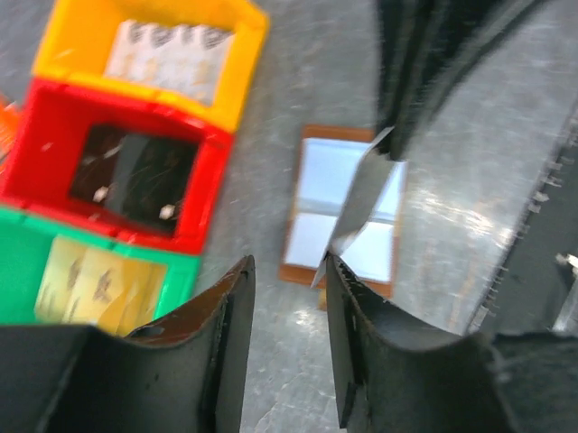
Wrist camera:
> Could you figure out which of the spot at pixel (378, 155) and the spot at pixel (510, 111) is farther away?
The spot at pixel (510, 111).
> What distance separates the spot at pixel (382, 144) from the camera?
118mm.
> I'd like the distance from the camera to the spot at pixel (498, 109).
334mm.
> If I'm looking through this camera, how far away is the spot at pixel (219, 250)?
359mm.
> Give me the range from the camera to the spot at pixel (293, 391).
338mm.
